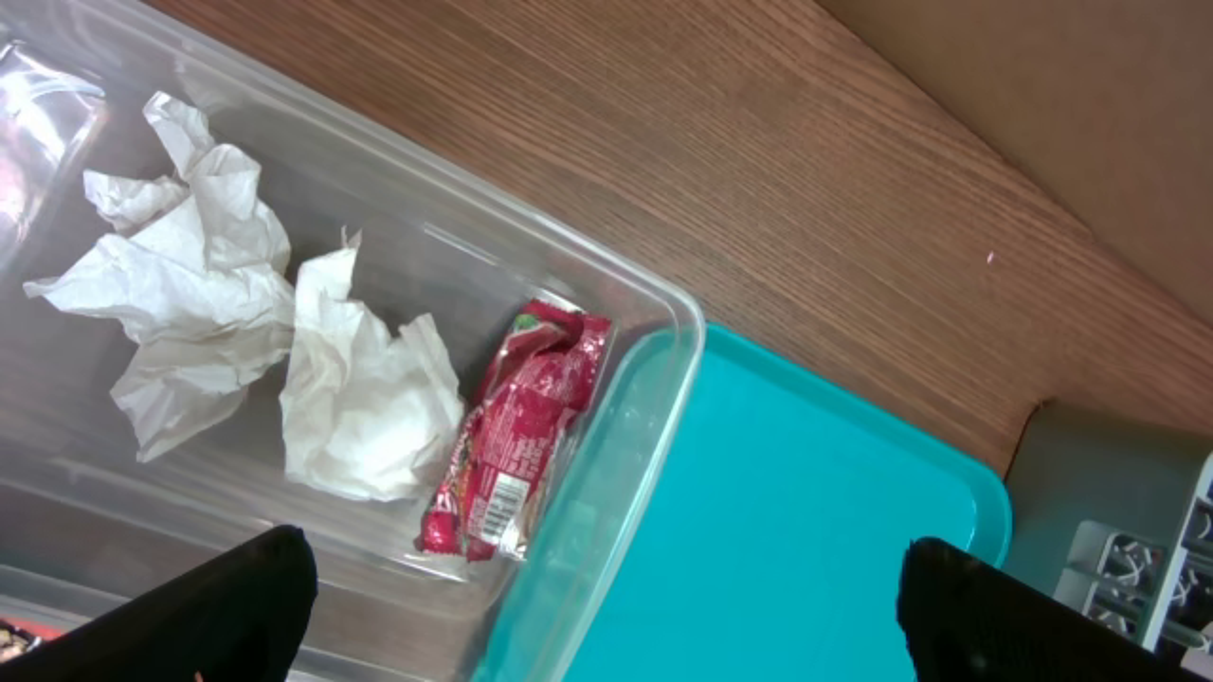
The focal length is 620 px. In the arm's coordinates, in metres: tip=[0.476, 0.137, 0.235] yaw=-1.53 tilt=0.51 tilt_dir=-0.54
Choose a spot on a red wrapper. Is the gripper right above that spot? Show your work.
Red wrapper: pixel (516, 434)
Spot straight below the gripper: (478, 397)
Error right in the image: about 0.018 m
Error up in the image: about -0.020 m
Image right, in the arm's axes = (cos(yaw), sin(yaw)) = (cos(-1.53), sin(-1.53)) = (0.041, -0.999)
Image up, in the arm's axes = (-sin(yaw), cos(yaw)) = (0.999, 0.041)
Move = error right * image right + error up * image up = 0.018 * (0.041, -0.999) + (-0.020) * (0.999, 0.041) = (-0.019, -0.019) m
New position = tip + move = (0.476, 0.137) + (-0.019, -0.019) = (0.457, 0.118) m
Distance to move = sqrt((-0.019)^2 + (-0.019)^2) = 0.027 m
Lined up (within 0.02 m)? 0.027 >= 0.02, so no
